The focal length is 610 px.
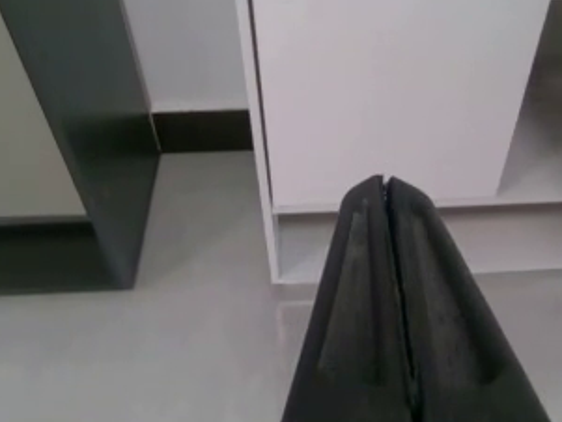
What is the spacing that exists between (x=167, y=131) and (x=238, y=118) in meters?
0.08

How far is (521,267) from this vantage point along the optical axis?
0.56 m

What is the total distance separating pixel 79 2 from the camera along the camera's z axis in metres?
0.47

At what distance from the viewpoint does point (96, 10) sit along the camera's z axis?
0.51 meters

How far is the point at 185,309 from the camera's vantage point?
21.99 inches

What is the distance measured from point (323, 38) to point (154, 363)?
30.9 cm

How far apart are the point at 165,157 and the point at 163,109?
5.4cm

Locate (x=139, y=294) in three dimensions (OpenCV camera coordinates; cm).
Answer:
(-13.1, 7.7, 57.2)

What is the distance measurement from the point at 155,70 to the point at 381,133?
294 millimetres

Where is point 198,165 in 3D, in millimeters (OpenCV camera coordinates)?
(-90, -50, 677)

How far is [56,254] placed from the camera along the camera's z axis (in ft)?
1.85

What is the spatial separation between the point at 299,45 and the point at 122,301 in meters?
0.30

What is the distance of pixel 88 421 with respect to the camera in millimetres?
493

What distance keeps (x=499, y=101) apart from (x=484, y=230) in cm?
19.3

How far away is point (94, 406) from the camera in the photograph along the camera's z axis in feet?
1.64

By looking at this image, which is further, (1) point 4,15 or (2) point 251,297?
(2) point 251,297

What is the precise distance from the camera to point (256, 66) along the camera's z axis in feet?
1.32

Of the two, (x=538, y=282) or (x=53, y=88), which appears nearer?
(x=53, y=88)

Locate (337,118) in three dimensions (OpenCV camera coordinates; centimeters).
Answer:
(3.9, -6.4, 42.6)

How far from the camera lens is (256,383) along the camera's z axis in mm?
506
